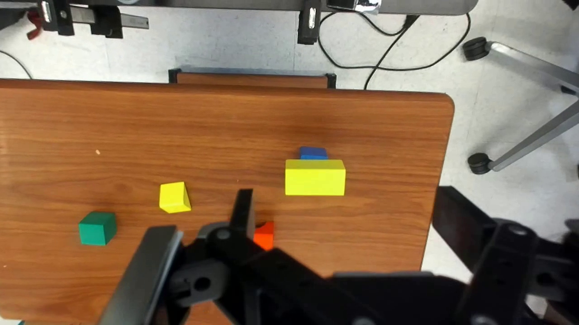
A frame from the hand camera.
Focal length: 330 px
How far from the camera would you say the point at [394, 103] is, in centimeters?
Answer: 36.6 centimeters
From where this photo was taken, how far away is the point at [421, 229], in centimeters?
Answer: 42.2 centimeters
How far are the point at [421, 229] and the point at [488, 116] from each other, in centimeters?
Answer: 84.5 centimeters
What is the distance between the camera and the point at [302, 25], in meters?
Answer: 0.350 meters
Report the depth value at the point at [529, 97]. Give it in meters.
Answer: 1.050 meters
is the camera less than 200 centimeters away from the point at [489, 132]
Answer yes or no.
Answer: Yes
